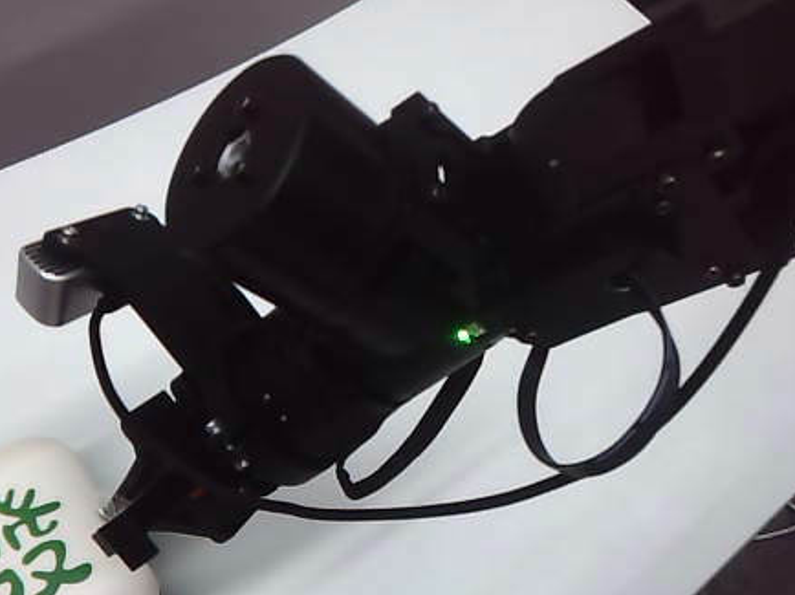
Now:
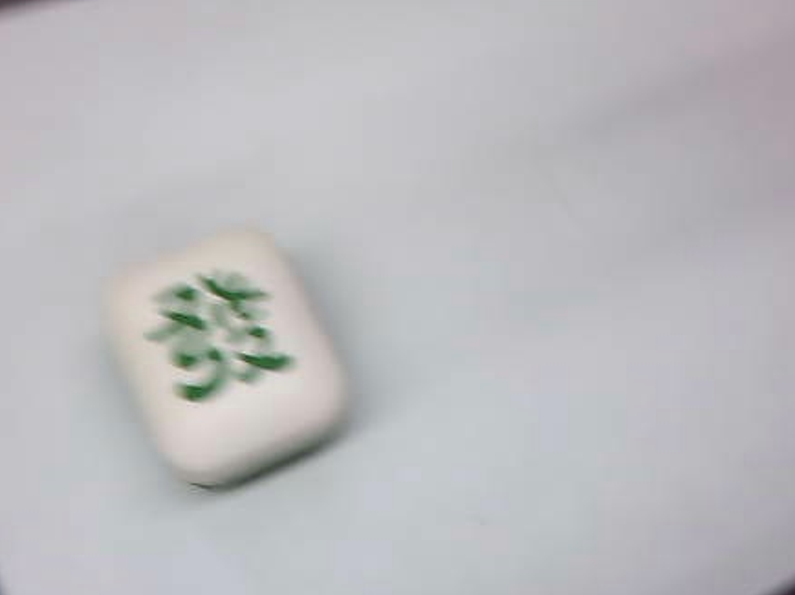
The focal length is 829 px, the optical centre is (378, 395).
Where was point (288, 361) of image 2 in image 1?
[90, 570]
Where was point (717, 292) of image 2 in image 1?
[492, 429]
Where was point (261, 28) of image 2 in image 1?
[35, 239]
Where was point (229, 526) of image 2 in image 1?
out of view
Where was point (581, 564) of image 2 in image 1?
out of view
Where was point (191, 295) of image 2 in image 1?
out of view
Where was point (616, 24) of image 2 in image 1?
hidden
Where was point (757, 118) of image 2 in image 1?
hidden
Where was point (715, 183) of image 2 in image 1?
hidden
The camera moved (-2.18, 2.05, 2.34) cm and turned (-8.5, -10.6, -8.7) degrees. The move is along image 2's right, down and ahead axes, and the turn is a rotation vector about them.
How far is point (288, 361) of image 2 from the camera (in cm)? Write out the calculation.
Same point in image 1: (90, 570)
Lens distortion: small
Without the rotation = (90, 570) rotated by (8.5, 10.6, 8.7) degrees = (244, 408)
Parallax in y = 408 - 361 = 47 px
Pixels from centre = 408 - 395 = 13 px
Depth = (focal length * move down - pixels from centre * move ahead) / parallax = (829 * 2.05 - 13 * 2.34) / 47 = (1699.45 - 30.42) / 47 = 1669.03 / 47 = 35.5 cm
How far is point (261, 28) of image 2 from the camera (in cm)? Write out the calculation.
Same point in image 1: (35, 239)
Lens distortion: small
Without the rotation = (35, 239) rotated by (8.5, 10.6, 8.7) degrees = (229, 81)
Parallax in y = 81 - 28 = 53 px
Pixels from centre = 81 - 395 = -314 px
Depth = (focal length * move down - pixels from centre * move ahead) / parallax = (829 * 2.05 - (-314) * 2.34) / 53 = (1699.45 - (-734.76)) / 53 = 2434.21 / 53 = 45.9 cm
